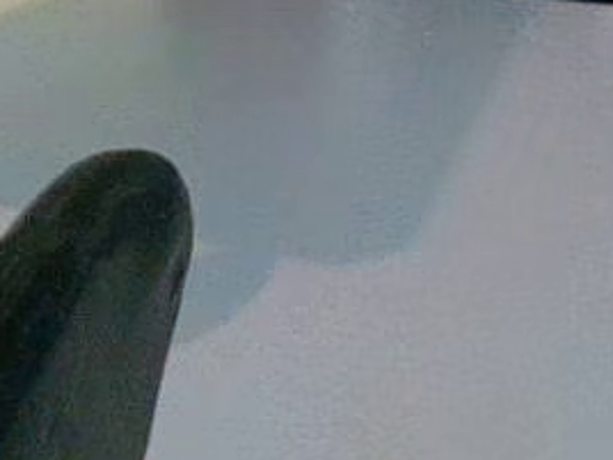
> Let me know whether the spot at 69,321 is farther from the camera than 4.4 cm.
Yes
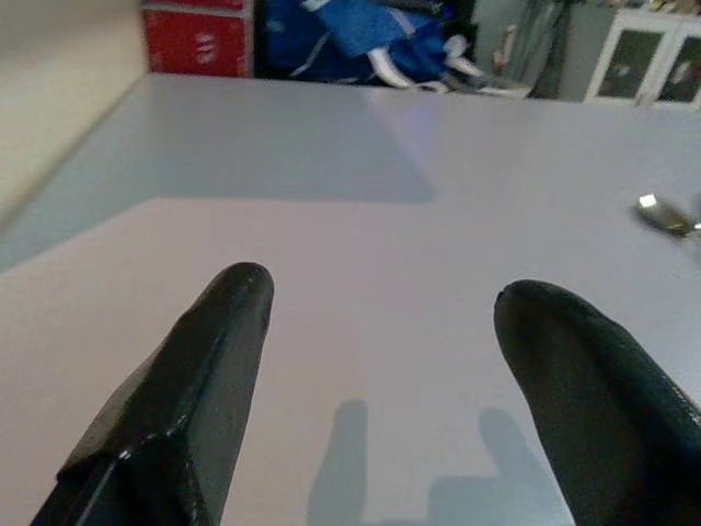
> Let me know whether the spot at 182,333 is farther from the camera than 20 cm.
No
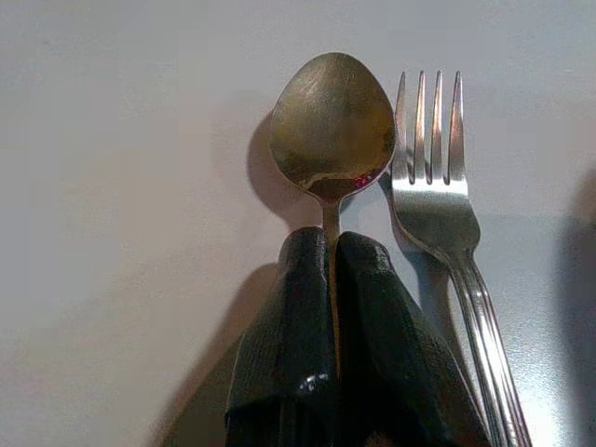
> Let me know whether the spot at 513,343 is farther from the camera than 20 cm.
No
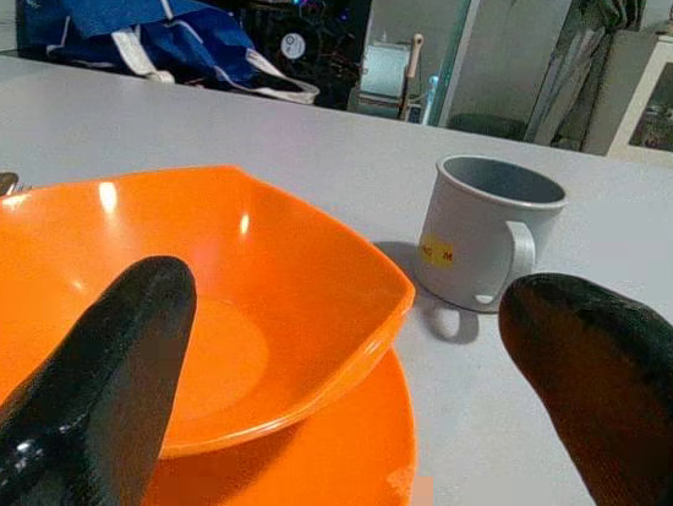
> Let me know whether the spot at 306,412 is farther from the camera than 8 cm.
Yes
